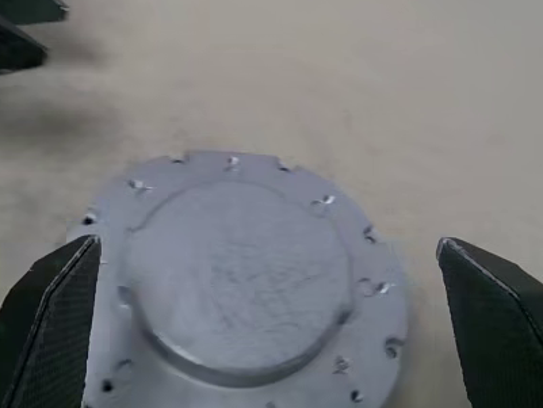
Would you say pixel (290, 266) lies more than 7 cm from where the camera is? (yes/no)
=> Yes.
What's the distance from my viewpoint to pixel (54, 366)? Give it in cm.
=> 7.2 cm.
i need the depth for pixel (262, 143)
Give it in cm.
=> 19.6 cm.
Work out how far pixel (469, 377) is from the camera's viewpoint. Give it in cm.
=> 9.4 cm.
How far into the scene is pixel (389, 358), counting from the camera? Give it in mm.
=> 127 mm.
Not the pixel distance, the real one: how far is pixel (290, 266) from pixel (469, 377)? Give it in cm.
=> 4.7 cm.
